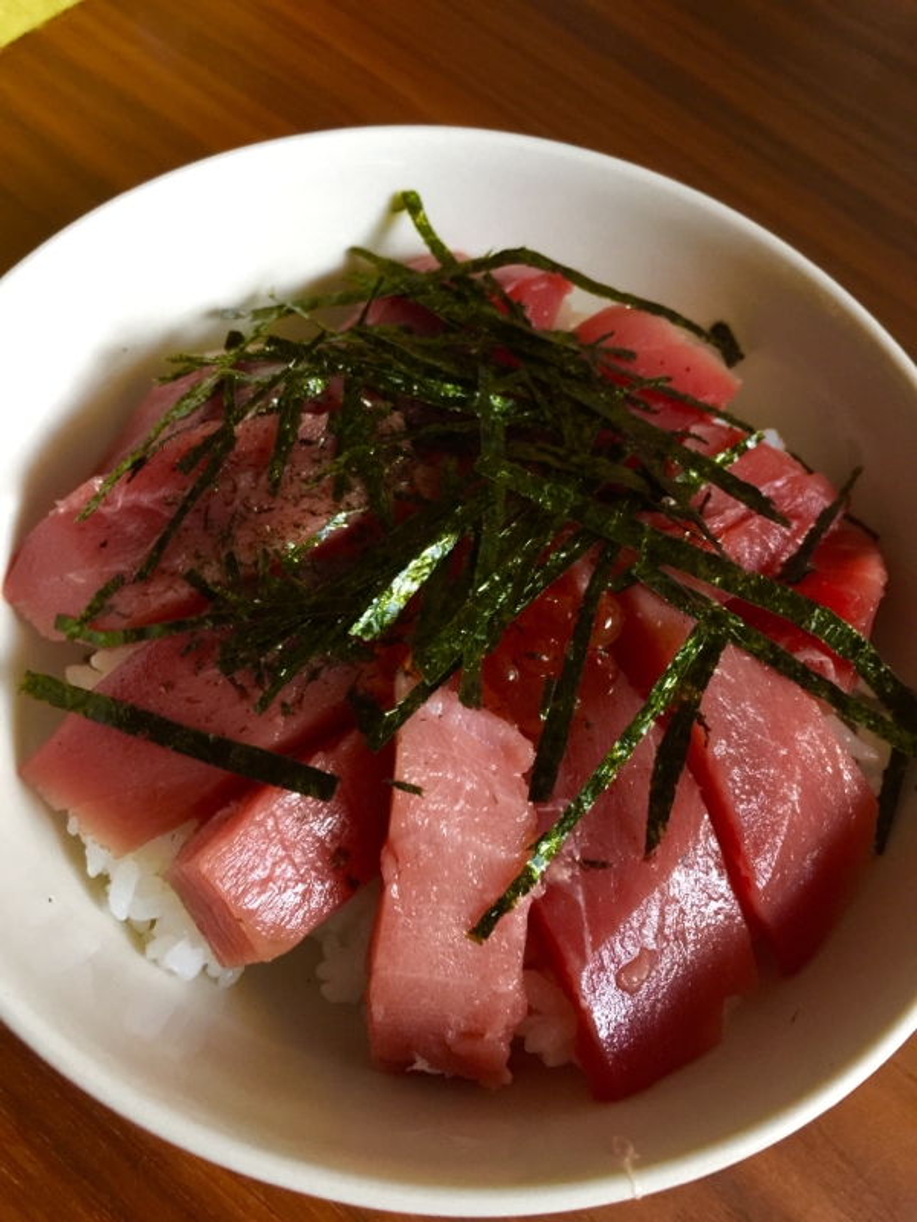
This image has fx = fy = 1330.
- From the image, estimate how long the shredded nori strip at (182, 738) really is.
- 5 cm.
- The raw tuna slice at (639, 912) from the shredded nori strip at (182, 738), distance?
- 7 cm.
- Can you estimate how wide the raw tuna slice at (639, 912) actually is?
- 3 cm.
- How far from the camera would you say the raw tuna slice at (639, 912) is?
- 19 cm.
